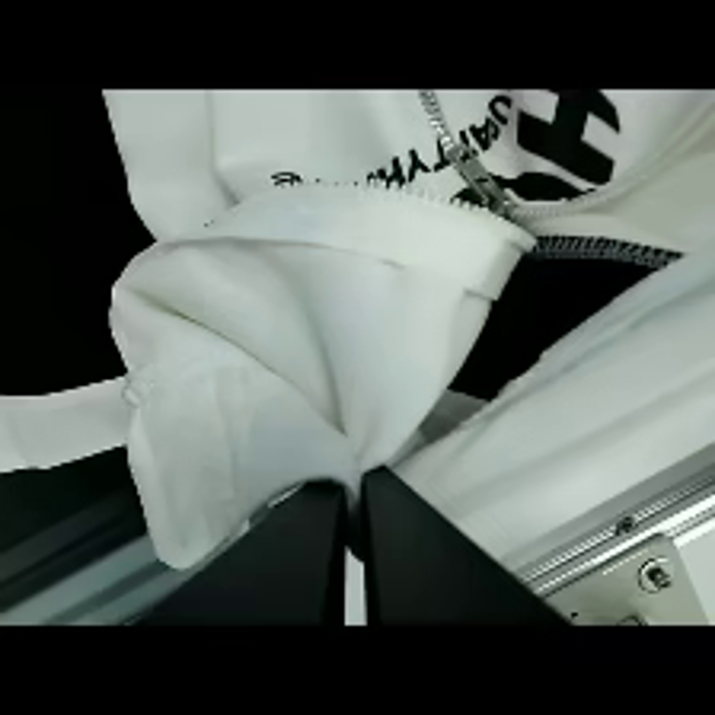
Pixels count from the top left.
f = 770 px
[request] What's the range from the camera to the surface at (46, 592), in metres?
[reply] 0.367 m
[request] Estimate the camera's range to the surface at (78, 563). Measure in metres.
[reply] 0.364 m
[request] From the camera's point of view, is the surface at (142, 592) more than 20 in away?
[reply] No
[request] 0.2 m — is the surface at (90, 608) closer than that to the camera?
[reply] No
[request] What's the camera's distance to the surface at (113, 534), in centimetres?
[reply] 36.2 cm
